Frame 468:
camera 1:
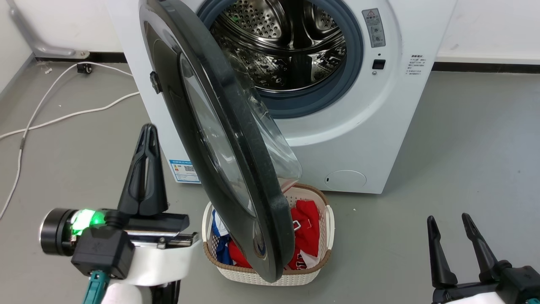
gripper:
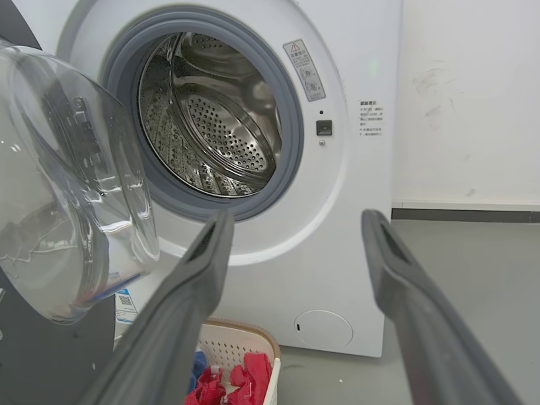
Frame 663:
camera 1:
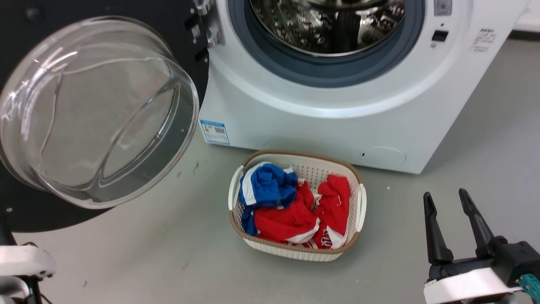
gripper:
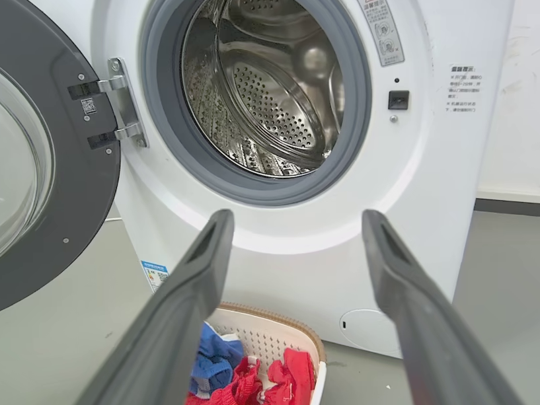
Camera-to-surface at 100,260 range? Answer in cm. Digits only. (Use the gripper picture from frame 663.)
101.3

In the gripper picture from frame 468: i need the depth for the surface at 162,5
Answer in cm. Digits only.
44.8

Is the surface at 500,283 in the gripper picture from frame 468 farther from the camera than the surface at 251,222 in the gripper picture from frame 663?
Yep.

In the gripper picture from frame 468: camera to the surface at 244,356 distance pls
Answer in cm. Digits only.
60.7

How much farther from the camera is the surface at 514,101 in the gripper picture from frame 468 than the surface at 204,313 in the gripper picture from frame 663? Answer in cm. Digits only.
76.2

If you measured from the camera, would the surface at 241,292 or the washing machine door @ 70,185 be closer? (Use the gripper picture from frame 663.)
washing machine door @ 70,185

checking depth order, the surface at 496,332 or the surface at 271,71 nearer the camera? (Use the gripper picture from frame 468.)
surface at 271,71

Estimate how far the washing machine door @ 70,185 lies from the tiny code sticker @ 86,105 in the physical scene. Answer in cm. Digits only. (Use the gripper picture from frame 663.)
11.8

